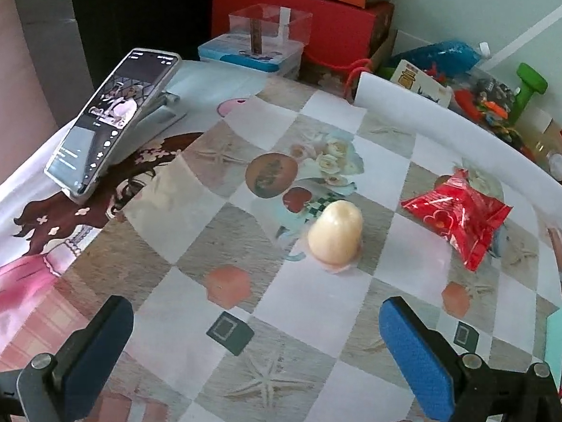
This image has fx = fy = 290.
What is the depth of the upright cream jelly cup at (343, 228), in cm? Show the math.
True size ≈ 4.5 cm
Edges: (318, 261), (359, 209)
Apparent size = √((359 - 318)² + (261 - 209)²) = 66 px
Distance = focal length × true size / apparent size = 290 × 4.5 / 66 = 19.8 cm
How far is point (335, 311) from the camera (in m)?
0.18
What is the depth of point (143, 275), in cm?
18.3
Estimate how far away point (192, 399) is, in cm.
14.5
